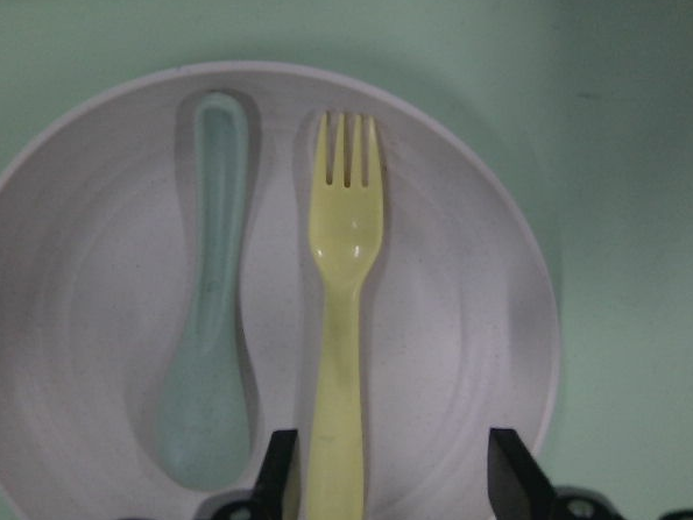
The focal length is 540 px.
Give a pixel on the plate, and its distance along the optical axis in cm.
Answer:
(467, 334), 20.0 cm

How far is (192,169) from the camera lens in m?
0.184

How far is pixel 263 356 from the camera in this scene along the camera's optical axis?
20.0 cm

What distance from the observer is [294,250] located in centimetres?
19.2

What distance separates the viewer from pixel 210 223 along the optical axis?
0.184 metres

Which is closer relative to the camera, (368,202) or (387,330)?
(368,202)

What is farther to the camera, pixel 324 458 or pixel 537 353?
pixel 324 458

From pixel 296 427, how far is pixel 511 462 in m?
0.097

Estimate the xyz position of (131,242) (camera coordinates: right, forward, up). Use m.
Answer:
(-0.075, 0.189, 0.006)

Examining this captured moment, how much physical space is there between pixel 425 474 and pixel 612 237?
115 mm

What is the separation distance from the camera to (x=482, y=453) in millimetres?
204

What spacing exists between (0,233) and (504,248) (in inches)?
6.29

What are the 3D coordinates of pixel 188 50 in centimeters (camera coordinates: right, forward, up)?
(-5.2, 17.9, 6.9)

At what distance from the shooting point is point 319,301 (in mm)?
195

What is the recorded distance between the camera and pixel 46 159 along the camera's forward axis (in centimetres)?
16.4

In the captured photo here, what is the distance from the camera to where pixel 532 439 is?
18.5 cm

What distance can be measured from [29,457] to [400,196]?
0.161 metres
